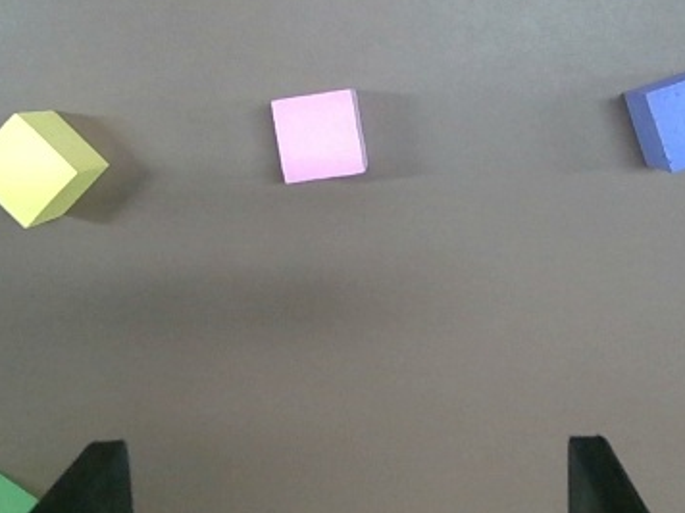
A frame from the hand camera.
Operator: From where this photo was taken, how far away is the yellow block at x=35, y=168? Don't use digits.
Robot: fifty-five centimetres
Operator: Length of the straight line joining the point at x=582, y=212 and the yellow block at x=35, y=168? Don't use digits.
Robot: forty-two centimetres
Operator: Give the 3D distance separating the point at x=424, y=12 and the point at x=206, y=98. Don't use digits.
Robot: nineteen centimetres
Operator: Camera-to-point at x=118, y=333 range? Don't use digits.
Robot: sixty-six centimetres
